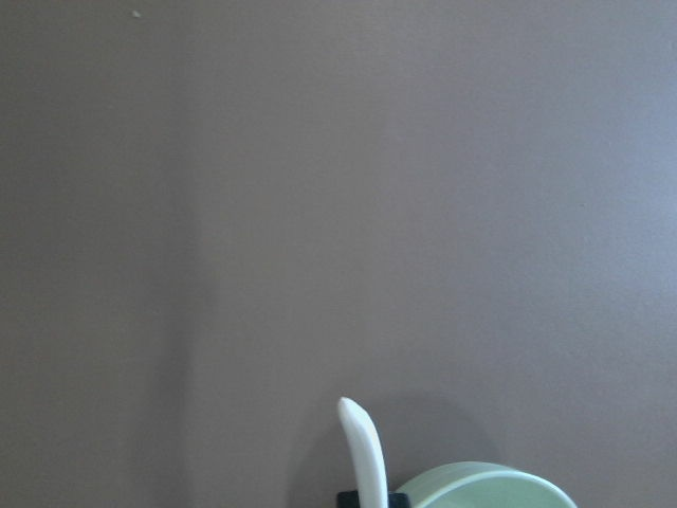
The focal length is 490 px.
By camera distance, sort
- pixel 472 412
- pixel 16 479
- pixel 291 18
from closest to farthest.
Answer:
pixel 16 479 < pixel 291 18 < pixel 472 412

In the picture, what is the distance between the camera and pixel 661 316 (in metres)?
0.34

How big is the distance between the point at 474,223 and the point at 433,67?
0.10 meters

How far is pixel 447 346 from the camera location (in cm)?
29.2

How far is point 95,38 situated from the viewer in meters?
0.24

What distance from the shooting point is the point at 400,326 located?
28.3 cm

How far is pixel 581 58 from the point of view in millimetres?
323

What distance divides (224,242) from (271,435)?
105mm

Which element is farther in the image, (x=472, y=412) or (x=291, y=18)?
(x=472, y=412)

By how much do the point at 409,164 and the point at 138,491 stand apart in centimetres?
22.4

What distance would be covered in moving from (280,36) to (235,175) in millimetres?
80

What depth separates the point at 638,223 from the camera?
0.34m

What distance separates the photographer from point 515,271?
1.004 ft

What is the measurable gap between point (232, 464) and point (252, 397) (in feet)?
0.12

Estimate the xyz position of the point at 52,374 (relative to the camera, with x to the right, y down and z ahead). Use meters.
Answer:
(-0.136, 0.056, 0.233)

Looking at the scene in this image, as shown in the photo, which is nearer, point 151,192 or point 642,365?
point 151,192

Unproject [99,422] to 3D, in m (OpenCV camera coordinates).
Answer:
(-0.116, 0.080, 0.238)

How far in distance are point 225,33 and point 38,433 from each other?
218 mm

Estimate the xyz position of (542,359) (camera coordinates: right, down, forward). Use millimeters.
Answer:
(128, 65, 311)

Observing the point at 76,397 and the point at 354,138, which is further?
the point at 354,138

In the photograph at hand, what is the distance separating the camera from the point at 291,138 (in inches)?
10.47

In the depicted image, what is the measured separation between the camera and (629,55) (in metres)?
0.33

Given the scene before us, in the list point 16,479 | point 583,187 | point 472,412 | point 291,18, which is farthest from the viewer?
point 583,187
